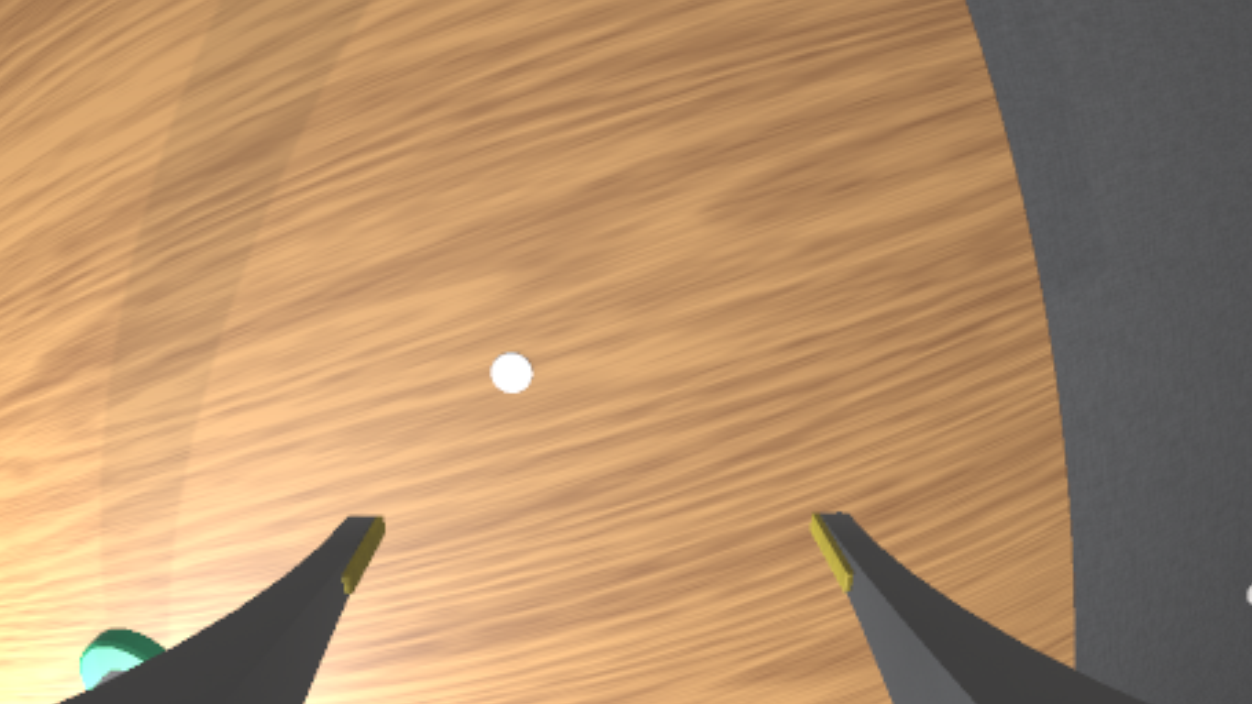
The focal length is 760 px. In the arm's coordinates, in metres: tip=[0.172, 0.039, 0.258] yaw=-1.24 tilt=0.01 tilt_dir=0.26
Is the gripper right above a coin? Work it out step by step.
Coin: at (510, 372)
Where the gripper would land: (596, 323)
Offset right in the image ≈ -0.042 m
Offset up in the image ≈ -0.025 m
Image right, in the arm's axes = (cos(yaw), sin(yaw)) = (cos(-1.24), sin(-1.24)) = (0.325, -0.946)
Image up, in the arm's axes = (-sin(yaw), cos(yaw)) = (0.946, 0.325)
Move = offset right * image right + offset up * image up = -0.042 * (0.325, -0.946) + (-0.025) * (0.946, 0.325) = (-0.037, 0.032) m
Goal = tip + move = (0.172, 0.039) + (-0.037, 0.032) = (0.135, 0.071) m
Distance to move = sqrt((-0.037)^2 + 0.032^2) = 0.049 m
Lined up (within 0.02 m)? 0.049 >= 0.02, so no
